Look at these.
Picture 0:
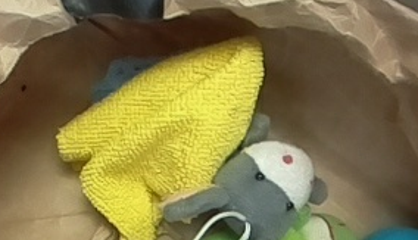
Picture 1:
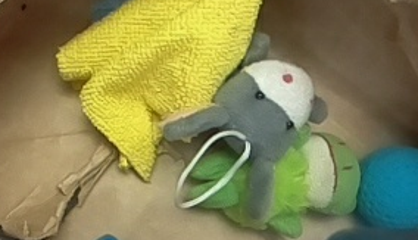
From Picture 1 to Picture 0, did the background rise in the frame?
no
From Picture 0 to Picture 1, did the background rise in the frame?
yes
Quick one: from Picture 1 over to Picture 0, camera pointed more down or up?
up
